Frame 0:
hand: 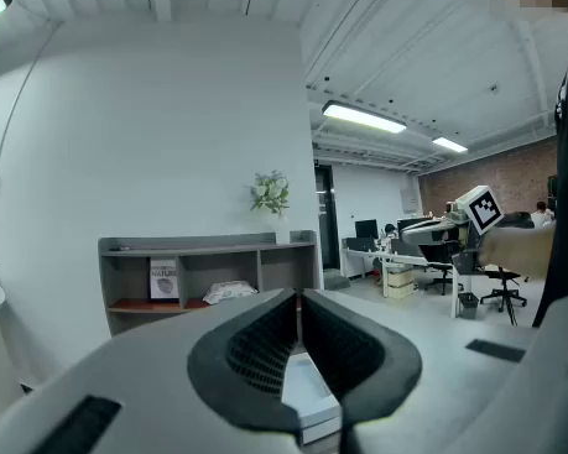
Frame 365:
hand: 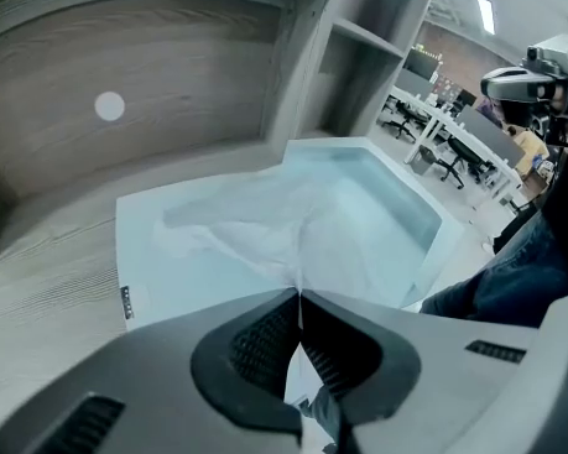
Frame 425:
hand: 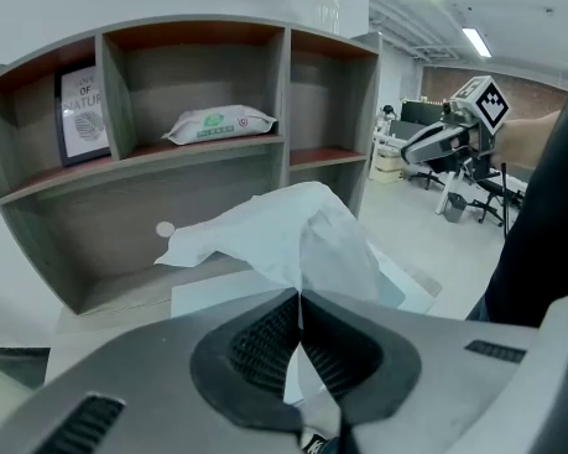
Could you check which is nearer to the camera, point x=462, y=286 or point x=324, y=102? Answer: point x=324, y=102
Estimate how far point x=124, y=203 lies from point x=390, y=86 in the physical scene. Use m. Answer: 5.35 meters
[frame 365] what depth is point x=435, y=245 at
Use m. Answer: 0.25 meters
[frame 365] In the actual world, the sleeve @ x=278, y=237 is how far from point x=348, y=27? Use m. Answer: 0.34 meters
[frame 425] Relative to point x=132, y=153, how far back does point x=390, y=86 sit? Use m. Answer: 3.05 meters
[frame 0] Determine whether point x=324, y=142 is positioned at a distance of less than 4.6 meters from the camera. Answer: yes
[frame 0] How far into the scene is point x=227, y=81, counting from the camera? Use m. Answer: 0.84 meters
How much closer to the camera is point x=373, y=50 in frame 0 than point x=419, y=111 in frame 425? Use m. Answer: 0.54 meters
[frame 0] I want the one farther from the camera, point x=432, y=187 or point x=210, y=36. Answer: point x=432, y=187
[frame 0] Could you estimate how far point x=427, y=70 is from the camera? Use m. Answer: 1.35 meters
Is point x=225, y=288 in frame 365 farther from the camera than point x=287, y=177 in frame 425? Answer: no
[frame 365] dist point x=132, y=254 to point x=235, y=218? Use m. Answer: 0.15 meters
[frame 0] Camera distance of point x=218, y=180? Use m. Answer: 0.83 meters
